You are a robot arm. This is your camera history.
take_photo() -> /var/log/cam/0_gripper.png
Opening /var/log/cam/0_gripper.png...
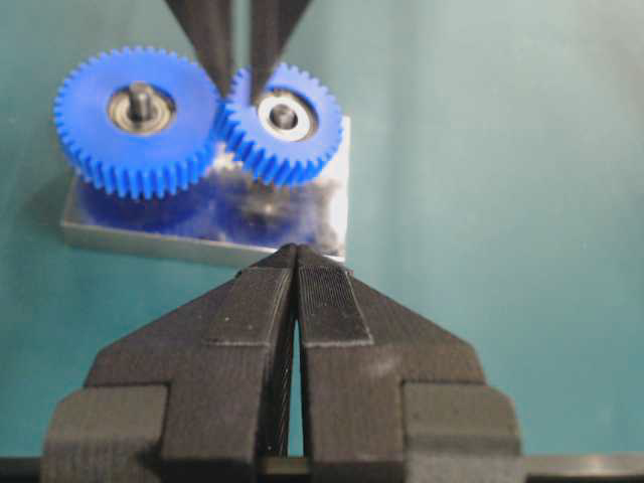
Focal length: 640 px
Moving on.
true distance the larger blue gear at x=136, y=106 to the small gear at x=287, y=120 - 71 mm
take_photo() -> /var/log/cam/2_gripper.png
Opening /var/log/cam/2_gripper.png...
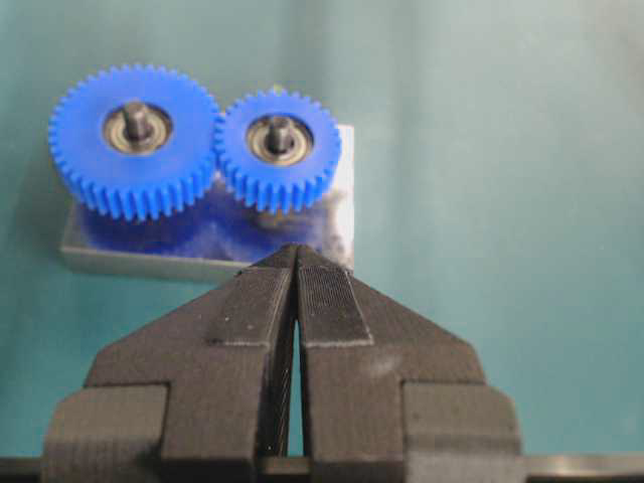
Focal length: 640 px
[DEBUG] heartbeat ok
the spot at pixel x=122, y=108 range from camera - 309 mm
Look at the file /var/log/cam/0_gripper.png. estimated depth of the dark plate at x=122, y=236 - 323 mm
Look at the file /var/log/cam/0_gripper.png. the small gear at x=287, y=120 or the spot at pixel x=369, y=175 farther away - the spot at pixel x=369, y=175
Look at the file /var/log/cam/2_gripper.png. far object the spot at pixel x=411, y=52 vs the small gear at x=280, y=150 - the spot at pixel x=411, y=52
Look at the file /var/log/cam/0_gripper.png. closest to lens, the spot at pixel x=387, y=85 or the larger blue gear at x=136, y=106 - the larger blue gear at x=136, y=106
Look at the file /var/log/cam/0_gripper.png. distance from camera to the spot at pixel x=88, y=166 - 286 mm
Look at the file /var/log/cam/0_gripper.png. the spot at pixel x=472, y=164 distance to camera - 404 mm
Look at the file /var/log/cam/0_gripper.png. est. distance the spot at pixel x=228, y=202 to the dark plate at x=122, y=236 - 57 mm
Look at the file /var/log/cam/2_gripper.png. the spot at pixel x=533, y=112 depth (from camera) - 423 mm
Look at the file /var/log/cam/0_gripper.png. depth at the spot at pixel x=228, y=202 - 336 mm
